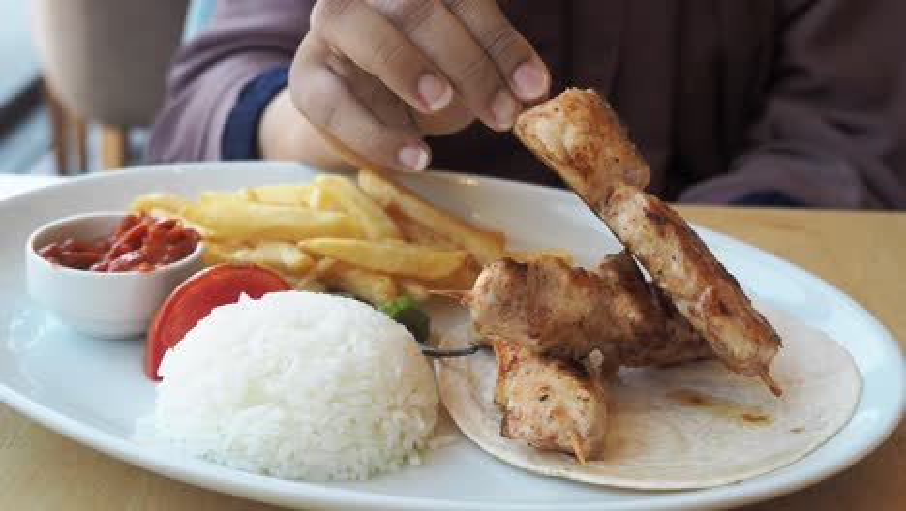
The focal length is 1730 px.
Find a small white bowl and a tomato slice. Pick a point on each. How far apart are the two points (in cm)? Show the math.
Small white bowl: at (99, 287), depth ≈ 67.9 cm
Tomato slice: at (204, 302), depth ≈ 68.1 cm
Offset across the image ≈ 4.1 cm
Depth offset = 68.1 − 67.9 = 0.2 cm
Total distance = √(offset across the image² + depth offset²) = √(4.1² + 0.2²) = 4.1 cm
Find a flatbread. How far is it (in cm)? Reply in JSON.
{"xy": [680, 417], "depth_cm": 62.3}
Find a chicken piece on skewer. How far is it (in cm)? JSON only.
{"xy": [647, 225], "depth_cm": 61.0}
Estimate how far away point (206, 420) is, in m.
0.59
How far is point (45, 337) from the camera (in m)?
0.68
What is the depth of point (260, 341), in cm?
61.9
